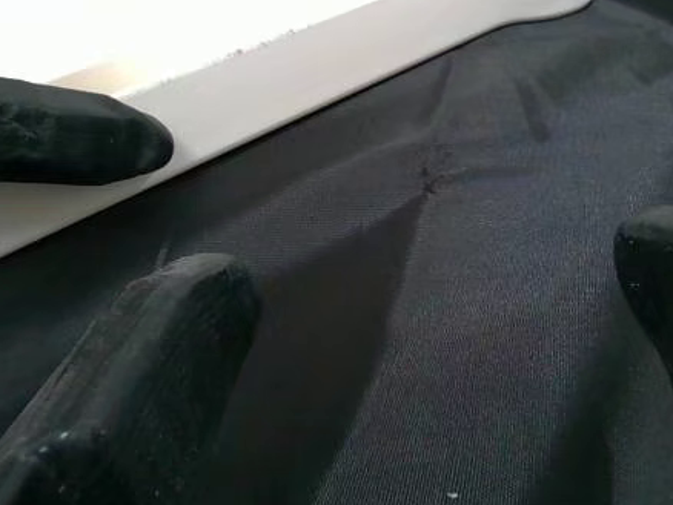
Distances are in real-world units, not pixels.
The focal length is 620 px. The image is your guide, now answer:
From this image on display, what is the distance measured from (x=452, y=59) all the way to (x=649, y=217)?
162 mm

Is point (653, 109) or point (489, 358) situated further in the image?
point (653, 109)

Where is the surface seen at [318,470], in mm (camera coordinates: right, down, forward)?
(-3, 40, 119)

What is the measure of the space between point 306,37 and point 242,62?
2.5 cm

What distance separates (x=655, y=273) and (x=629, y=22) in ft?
0.67

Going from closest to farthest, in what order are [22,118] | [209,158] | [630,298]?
[630,298] → [22,118] → [209,158]

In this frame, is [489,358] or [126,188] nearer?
[489,358]

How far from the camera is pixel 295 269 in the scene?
163mm

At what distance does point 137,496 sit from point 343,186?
13.2cm

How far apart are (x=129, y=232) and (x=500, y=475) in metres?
0.13

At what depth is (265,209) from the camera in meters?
0.19

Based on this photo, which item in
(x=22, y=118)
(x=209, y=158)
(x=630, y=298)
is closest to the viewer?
(x=630, y=298)

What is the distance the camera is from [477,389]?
0.412 feet

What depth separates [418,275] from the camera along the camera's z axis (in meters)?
0.15

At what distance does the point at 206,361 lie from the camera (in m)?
0.09

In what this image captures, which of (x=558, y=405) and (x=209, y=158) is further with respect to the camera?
(x=209, y=158)

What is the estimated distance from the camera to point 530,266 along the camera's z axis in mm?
146

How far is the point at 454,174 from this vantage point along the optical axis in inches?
7.23

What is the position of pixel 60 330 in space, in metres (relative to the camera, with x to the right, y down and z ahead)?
(-0.070, 0.020, 0.165)

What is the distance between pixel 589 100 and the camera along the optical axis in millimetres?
201

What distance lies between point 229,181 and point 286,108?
0.133 ft

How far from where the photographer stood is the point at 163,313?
77mm

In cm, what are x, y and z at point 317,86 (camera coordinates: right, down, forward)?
(-0.7, -6.1, 22.7)
